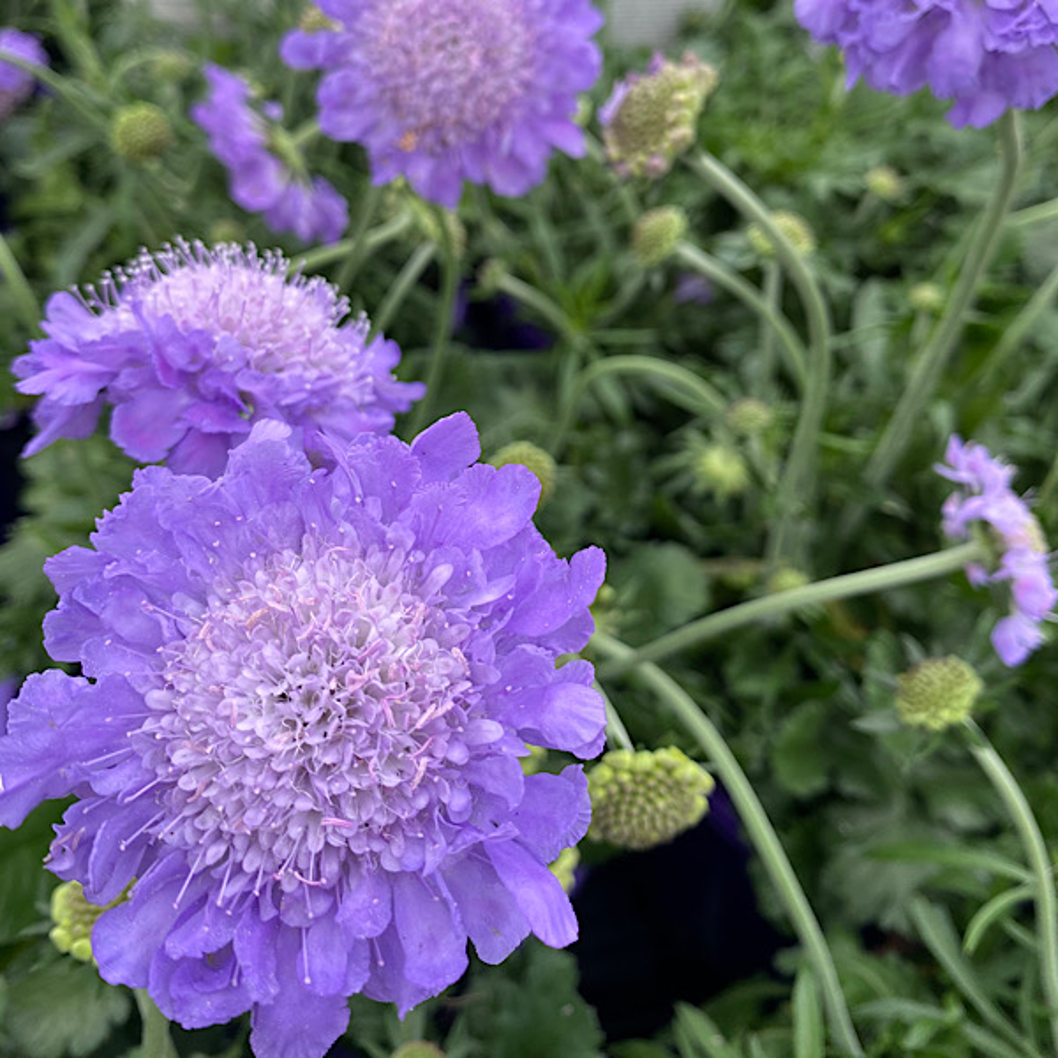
Is the flower center florets at column 314, row 716 or is the green flower bud at column 656, row 115 the farther one from the camera? Reply in plain English.
Between the green flower bud at column 656, row 115 and the flower center florets at column 314, row 716, the one that lies farther from the camera is the green flower bud.
Which is closer to the camera if you compare the large purple flower head at column 207, row 358 and point column 637, row 871? Reply in plain English.
Between the large purple flower head at column 207, row 358 and point column 637, row 871, the one that comes first in depth is the large purple flower head at column 207, row 358.
Point column 616, row 501 is how far from the camera? I need it in millimeters. Reply in plain English.
The photo places point column 616, row 501 at a depth of 253 mm.
Is point column 993, row 575 farther from the camera than point column 133, row 693, or is it the other way around? Reply in plain English.
Of point column 993, row 575 and point column 133, row 693, the more distant from the viewpoint is point column 993, row 575.
What's the 3D distance the large purple flower head at column 207, row 358 to the green flower bud at column 656, row 115? I need it in millimeters. Reply in plain English.
The 3D distance between the large purple flower head at column 207, row 358 and the green flower bud at column 656, row 115 comes to 75 mm.
In three-dimensional space, how far apart are the flower center florets at column 314, row 716 and point column 993, row 575? I need it in millimeters. Reply in plain English.
Straight-line distance, the flower center florets at column 314, row 716 to point column 993, row 575: 96 mm.
Please compute the straight-line distance between point column 133, row 693 and point column 637, row 871. I need it in millimeters. Reply in plain English.
Point column 133, row 693 and point column 637, row 871 are 126 mm apart.
